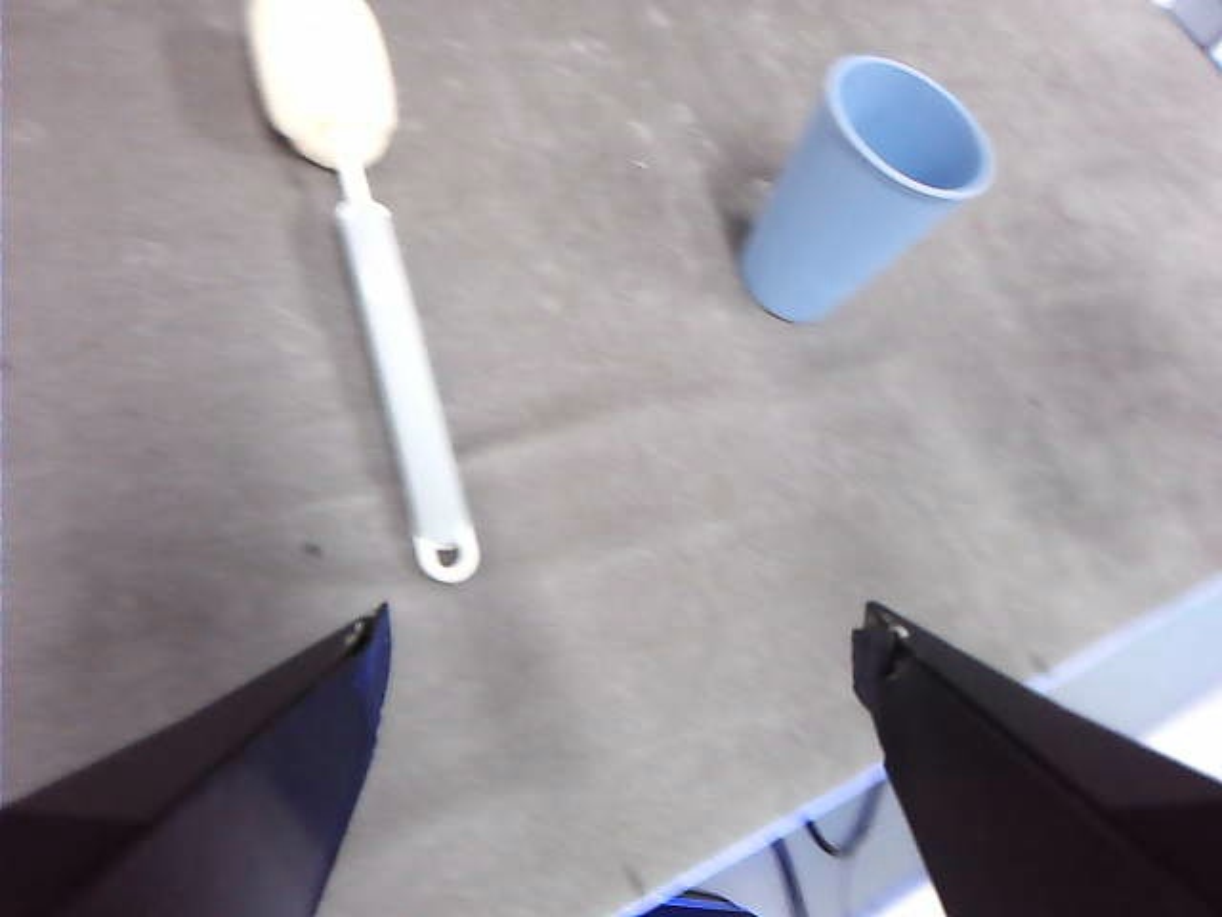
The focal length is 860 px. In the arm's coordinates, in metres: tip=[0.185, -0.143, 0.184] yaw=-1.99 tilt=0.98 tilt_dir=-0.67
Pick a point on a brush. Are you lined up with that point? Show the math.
Brush: at (384, 287)
Going straight down, the gripper lands at: (431, 838)
Error right in the image ~ -0.047 m
Error up in the image ~ 0.196 m
Image right, in the arm's axes = (cos(yaw), sin(yaw)) = (cos(-1.99), sin(-1.99)) = (-0.407, -0.913)
Image up, in the arm's axes = (-sin(yaw), cos(yaw)) = (0.913, -0.407)
Move = error right * image right + error up * image up = -0.047 * (-0.407, -0.913) + 0.196 * (0.913, -0.407) = (0.198, -0.037) m
Goal = tip + move = (0.185, -0.143) + (0.198, -0.037) = (0.383, -0.180) m
Length of the move = sqrt(0.198**2 + (-0.037)**2) = 0.201 m
Lined up (within 0.02 m)? 0.201 >= 0.02, so no
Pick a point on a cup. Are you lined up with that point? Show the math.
Cup: at (858, 190)
Going straight down, the gripper lands at: (431, 838)
Error right in the image ~ 0.128 m
Error up in the image ~ 0.234 m
Image right, in the arm's axes = (cos(yaw), sin(yaw)) = (cos(-1.99), sin(-1.99)) = (-0.407, -0.913)
Image up, in the arm's axes = (-sin(yaw), cos(yaw)) = (0.913, -0.407)
Move = error right * image right + error up * image up = 0.128 * (-0.407, -0.913) + 0.234 * (0.913, -0.407) = (0.162, -0.212) m
Goal = tip + move = (0.185, -0.143) + (0.162, -0.212) = (0.347, -0.355) m
Length of the move = sqrt(0.162**2 + (-0.212)**2) = 0.267 m
Lined up (within 0.02 m)? 0.267 >= 0.02, so no
